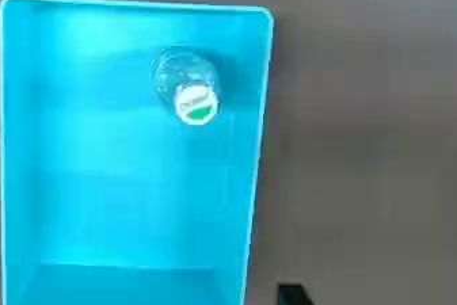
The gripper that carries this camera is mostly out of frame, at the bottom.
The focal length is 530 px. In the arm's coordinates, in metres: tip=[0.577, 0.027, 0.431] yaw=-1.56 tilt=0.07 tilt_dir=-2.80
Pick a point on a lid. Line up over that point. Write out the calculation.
Lid: pixel (195, 100)
Going straight down, the gripper lands at: (140, 91)
Error right in the image ≈ 0.045 m
Error up in the image ≈ 0.016 m
Image right, in the arm's axes = (cos(yaw), sin(yaw)) = (cos(-1.56), sin(-1.56)) = (0.011, -1.000)
Image up, in the arm's axes = (-sin(yaw), cos(yaw)) = (1.000, 0.011)
Move = error right * image right + error up * image up = 0.045 * (0.011, -1.000) + 0.016 * (1.000, 0.011) = (0.016, -0.045) m
New position = tip + move = (0.577, 0.027) + (0.016, -0.045) = (0.593, -0.018) m
Distance to move = sqrt(0.016^2 + (-0.045)^2) = 0.048 m
Lined up before the move (within 0.02 m)? 0.048 >= 0.02, so no
